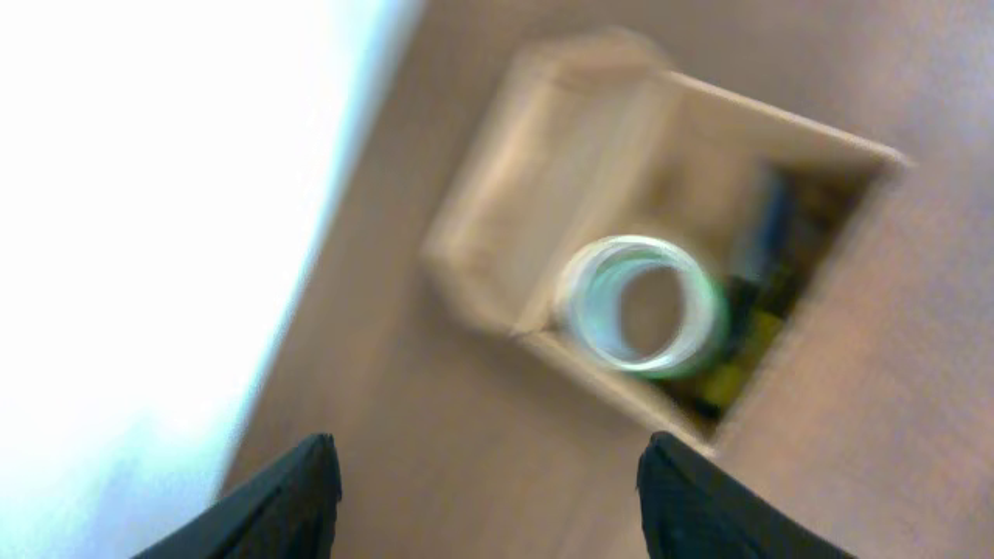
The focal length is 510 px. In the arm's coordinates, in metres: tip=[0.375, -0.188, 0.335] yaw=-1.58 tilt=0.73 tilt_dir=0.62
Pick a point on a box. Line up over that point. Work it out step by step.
Box: pixel (629, 180)
Spot straight below the gripper: (698, 371)
Error right in the picture ≈ -0.042 m
Error up in the picture ≈ 0.146 m
Picture right, in the arm's axes = (cos(yaw), sin(yaw)) = (cos(-1.58), sin(-1.58)) = (-0.009, -1.000)
Picture up, in the arm's axes = (-sin(yaw), cos(yaw)) = (1.000, -0.009)
Move = error right × picture right + error up × picture up = -0.042 × (-0.009, -1.000) + 0.146 × (1.000, -0.009) = (0.146, 0.041) m
New position = tip + move = (0.375, -0.188) + (0.146, 0.041) = (0.521, -0.147) m
Distance to move = √(0.146² + 0.041²) = 0.152 m
Lined up before the move (within 0.02 m)? 0.152 ≥ 0.02, so no
